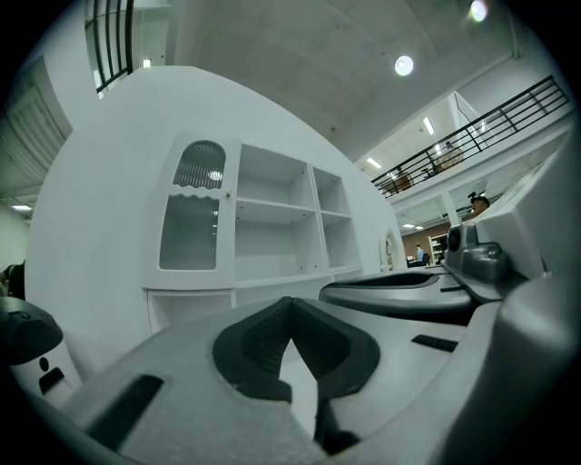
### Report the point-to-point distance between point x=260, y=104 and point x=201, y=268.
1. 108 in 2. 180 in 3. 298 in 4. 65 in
4

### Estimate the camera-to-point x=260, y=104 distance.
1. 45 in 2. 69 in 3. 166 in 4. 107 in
1

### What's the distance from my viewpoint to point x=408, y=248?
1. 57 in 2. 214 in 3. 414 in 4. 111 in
2

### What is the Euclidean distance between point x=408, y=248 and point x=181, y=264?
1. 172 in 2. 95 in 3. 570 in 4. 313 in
4

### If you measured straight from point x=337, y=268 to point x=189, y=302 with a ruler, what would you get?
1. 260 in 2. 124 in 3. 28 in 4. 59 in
3

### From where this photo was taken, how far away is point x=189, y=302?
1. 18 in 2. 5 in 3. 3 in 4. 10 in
1

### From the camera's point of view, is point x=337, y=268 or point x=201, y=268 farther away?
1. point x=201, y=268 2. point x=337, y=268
2

